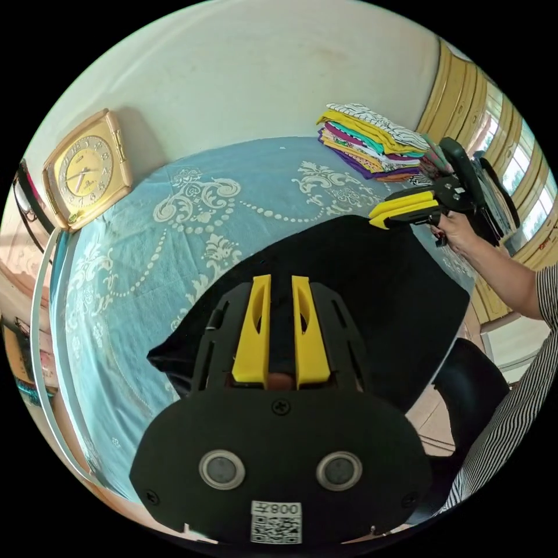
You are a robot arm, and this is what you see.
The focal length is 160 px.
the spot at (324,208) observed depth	18 in.
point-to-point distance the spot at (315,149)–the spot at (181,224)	29 in.
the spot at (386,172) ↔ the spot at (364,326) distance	27 in.
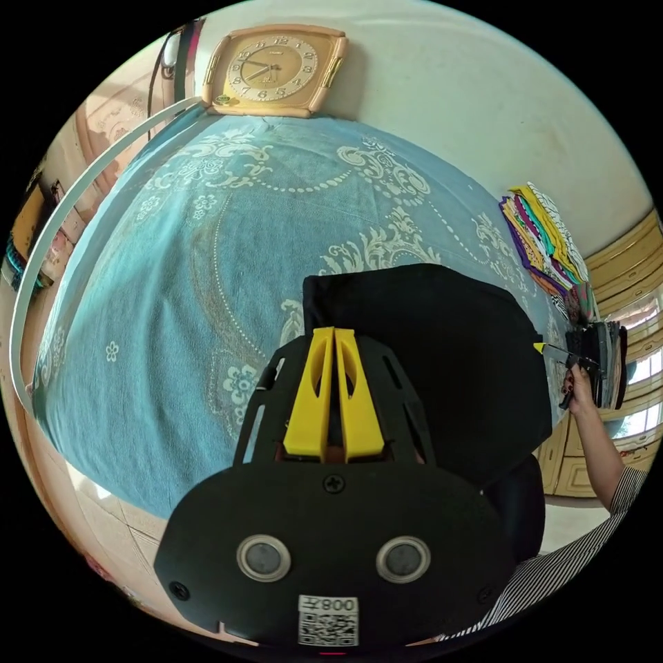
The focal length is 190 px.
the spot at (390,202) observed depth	14 in.
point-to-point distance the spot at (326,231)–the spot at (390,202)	8 in.
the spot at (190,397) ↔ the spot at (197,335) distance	3 in.
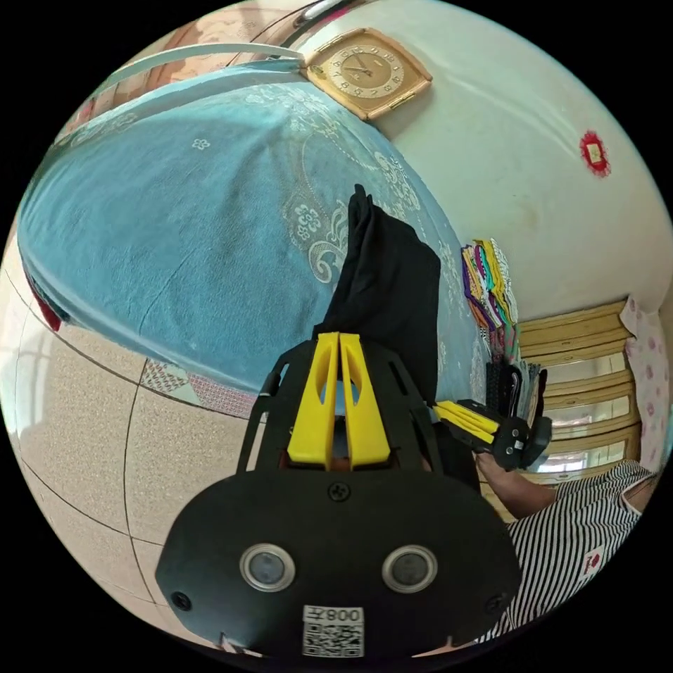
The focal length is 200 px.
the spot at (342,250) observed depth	12 in.
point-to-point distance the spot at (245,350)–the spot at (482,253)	54 in.
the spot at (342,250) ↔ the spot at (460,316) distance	29 in.
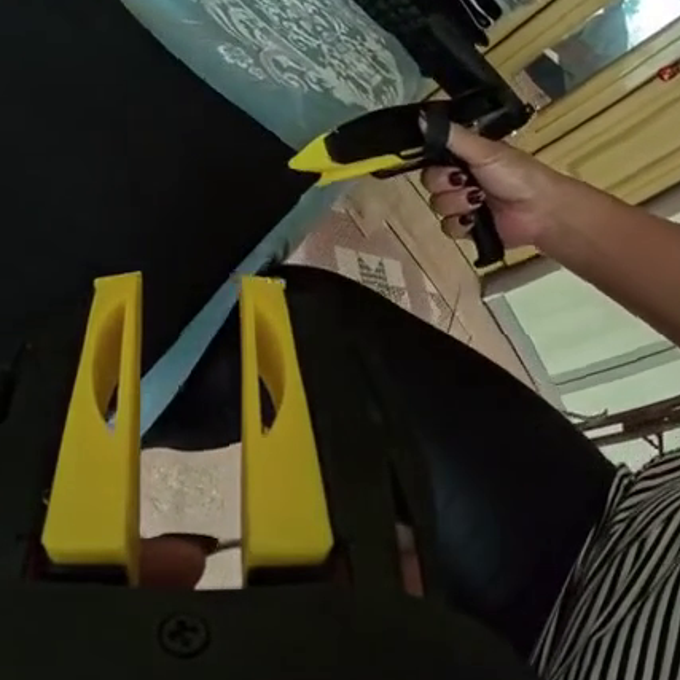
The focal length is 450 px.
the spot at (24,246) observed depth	9 in.
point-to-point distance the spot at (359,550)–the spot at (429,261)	81 in.
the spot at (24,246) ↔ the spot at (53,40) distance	8 in.
